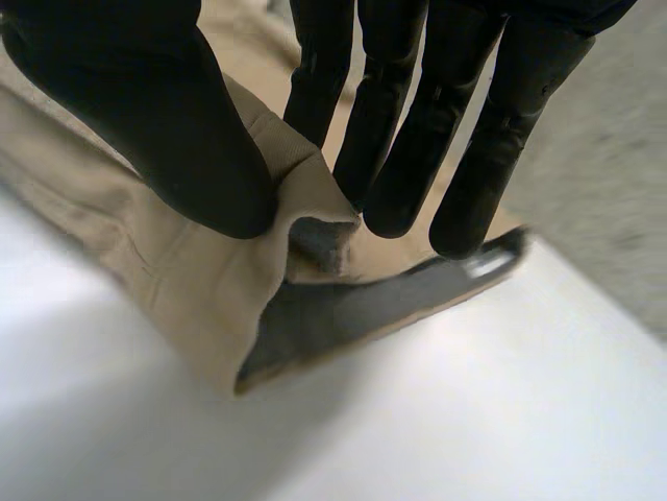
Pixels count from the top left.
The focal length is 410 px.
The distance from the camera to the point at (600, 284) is 0.555 m.
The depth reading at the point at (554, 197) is 0.579 m.
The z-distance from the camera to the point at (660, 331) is 0.522 m.
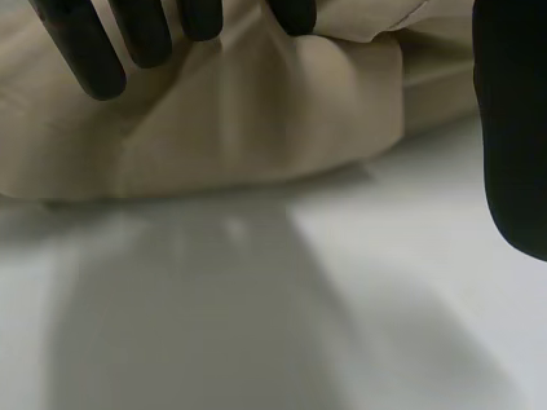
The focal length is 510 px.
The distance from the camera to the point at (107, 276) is 0.191 m.
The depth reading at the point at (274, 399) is 0.135 m.
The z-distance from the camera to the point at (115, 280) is 0.188 m.
